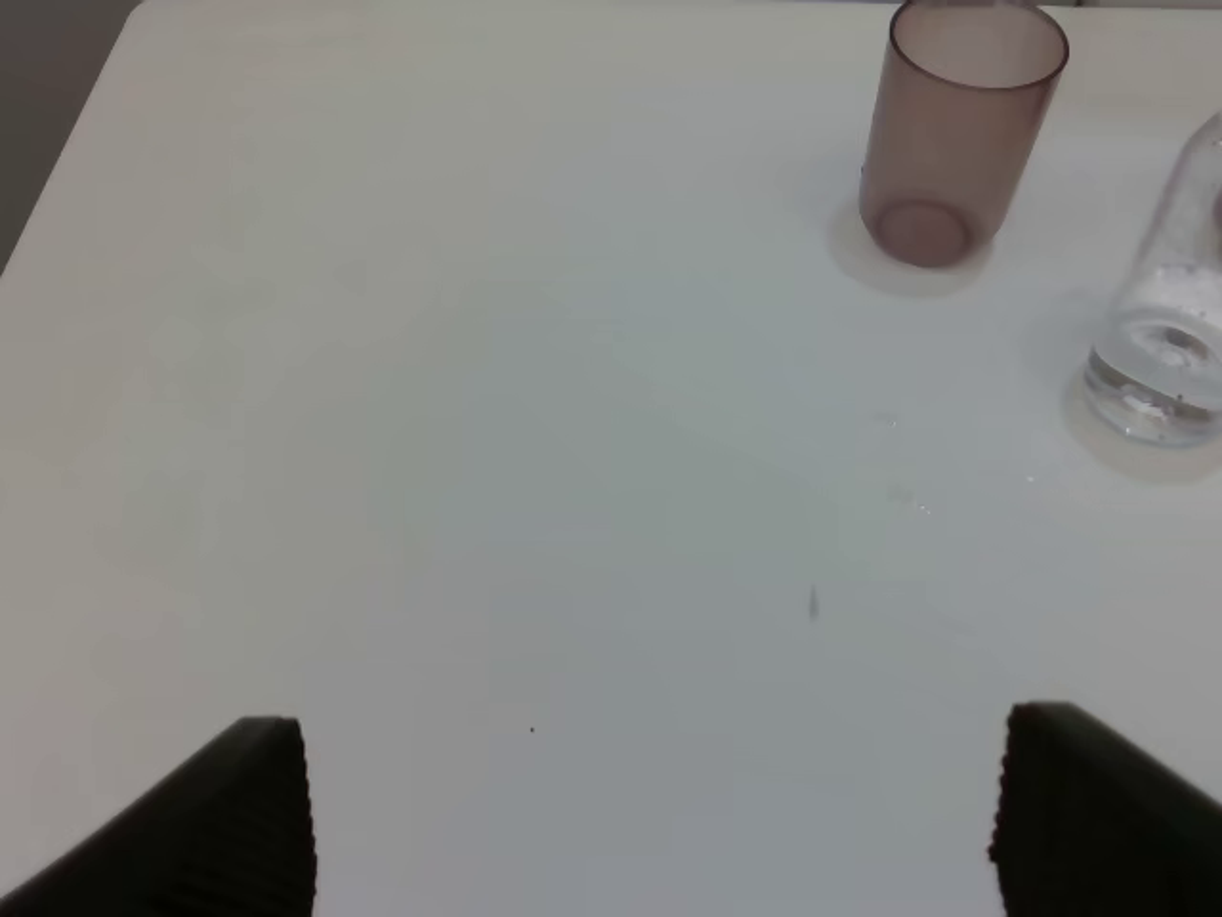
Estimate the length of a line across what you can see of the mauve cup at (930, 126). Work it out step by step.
Real size ≈ 5.9 cm
Endpoints: (873, 116), (1032, 146)
Size in the image = √((1032 - 873)² + (146 - 116)²) = 162 px
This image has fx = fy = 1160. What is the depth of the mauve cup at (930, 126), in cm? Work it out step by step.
Depth = focal length × real size / size in the image = 1160 × 5.9 / 162 = 42.2 cm
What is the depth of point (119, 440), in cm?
41.2
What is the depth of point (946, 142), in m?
0.434
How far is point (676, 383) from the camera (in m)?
0.431
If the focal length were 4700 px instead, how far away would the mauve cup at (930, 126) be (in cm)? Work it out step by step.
Depth = focal length × real size / size in the image = 4700 × 5.9 / 162 = 171.2 cm
